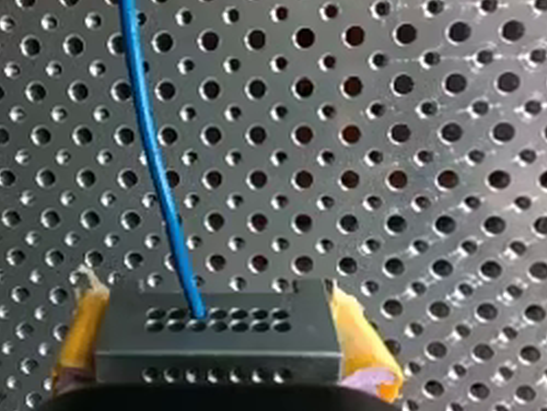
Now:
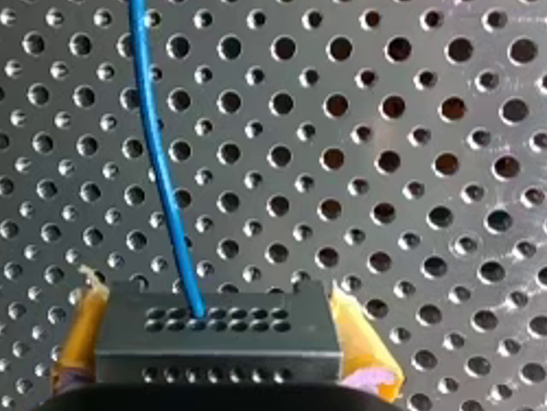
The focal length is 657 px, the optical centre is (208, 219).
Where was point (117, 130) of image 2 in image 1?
[71, 162]
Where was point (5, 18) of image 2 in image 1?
out of view
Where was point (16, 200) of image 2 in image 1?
out of view
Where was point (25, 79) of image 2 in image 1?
out of view
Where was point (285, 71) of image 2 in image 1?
[212, 108]
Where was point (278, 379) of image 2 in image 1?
on the gripper
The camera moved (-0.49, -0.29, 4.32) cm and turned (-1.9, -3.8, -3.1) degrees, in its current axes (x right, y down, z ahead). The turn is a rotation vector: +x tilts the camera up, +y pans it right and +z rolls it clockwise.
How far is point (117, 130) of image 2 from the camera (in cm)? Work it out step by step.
Match in image 1: (71, 162)
Lens distortion: small
Without the rotation = (71, 162) rotated by (1.9, 3.8, 3.1) degrees = (119, 135)
Shift in y = 135 - 130 = 5 px, too small to triangulate
Depth ≈ 26.7 cm
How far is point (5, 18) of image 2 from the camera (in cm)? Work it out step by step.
Match in image 1: out of view, so can't triangulate
Depth ≈ 26.5 cm
